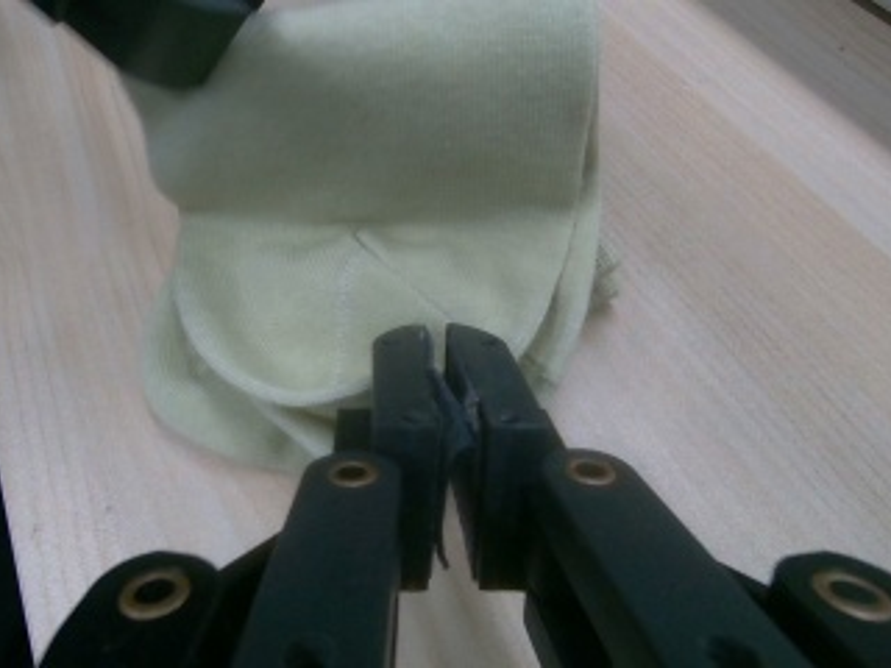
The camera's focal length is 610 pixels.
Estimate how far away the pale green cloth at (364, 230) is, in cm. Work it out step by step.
Physical size ~ 7.7 cm
Edge pixels: (178, 243), (598, 215)
Size in pixels = sqrt((598 - 178)**2 + (243 - 215)**2) = 421 px
Distance from the camera = focal length * physical size / size in pixels = 610 * 7.7 / 421 = 11.2 cm
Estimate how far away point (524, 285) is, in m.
0.10
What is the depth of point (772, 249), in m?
0.13
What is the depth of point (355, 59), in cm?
10.3
